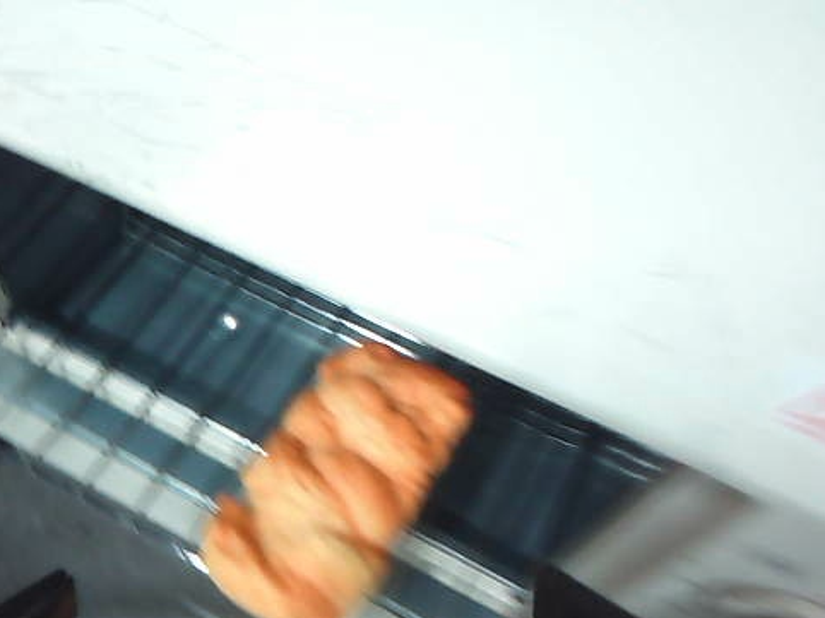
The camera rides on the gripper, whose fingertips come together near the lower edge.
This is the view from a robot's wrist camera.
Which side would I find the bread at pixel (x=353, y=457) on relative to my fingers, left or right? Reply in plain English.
The bread at pixel (x=353, y=457)? right.

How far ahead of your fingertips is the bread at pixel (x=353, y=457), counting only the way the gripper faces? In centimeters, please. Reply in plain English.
Approx. 11.2 cm.

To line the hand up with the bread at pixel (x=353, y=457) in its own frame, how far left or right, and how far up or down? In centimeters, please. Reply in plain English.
Shift 1.4 cm right and 2.8 cm down.

